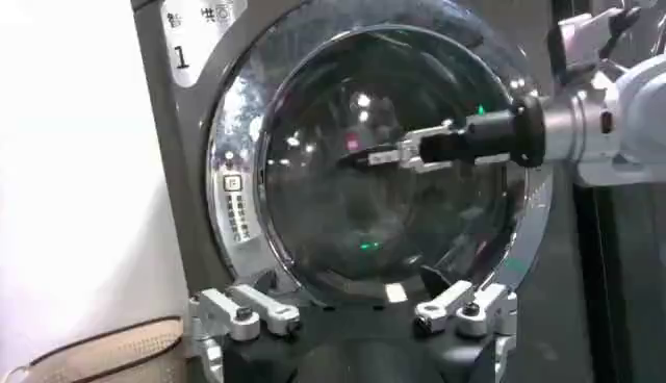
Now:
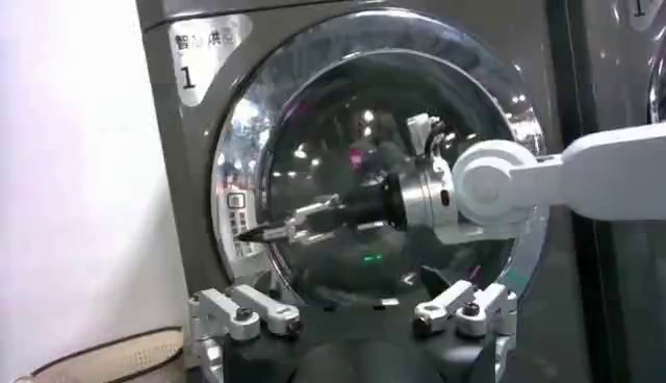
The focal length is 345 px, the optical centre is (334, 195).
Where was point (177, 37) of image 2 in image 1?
[169, 15]
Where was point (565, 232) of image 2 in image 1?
[568, 217]
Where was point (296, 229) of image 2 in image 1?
moved
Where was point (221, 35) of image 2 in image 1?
[215, 13]
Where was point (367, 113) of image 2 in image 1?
[363, 96]
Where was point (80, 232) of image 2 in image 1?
[77, 223]
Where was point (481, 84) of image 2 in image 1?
[484, 62]
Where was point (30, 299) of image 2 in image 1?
[28, 290]
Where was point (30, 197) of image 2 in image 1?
[26, 187]
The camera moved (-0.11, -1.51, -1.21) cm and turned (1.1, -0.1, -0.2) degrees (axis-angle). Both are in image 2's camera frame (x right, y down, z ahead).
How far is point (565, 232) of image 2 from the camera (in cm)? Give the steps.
Same point in image 1: (568, 217)
Lens distortion: small
With the camera's turn undone = (568, 217) rotated by (-1.1, 0.1, 0.2) degrees = (569, 225)
Shift in y = 225 − 232 = -7 px, too small to triangulate
Estimated depth ≈ 65.7 cm
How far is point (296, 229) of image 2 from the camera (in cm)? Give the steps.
Same point in image 1: it moved, so can't triangulate
Estimated depth ≈ 37.8 cm
